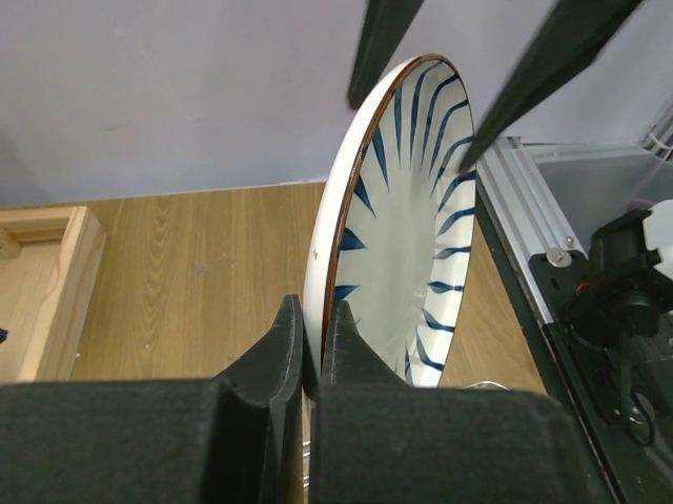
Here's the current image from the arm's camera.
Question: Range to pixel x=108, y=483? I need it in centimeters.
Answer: I'd estimate 2.9 centimeters.

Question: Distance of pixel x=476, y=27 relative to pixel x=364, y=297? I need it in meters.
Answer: approx 0.449 meters

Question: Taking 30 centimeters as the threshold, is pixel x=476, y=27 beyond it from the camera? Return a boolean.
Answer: true

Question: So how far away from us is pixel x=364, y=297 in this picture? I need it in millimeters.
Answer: Roughly 174 millimeters.

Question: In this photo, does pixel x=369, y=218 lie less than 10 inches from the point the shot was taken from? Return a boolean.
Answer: true

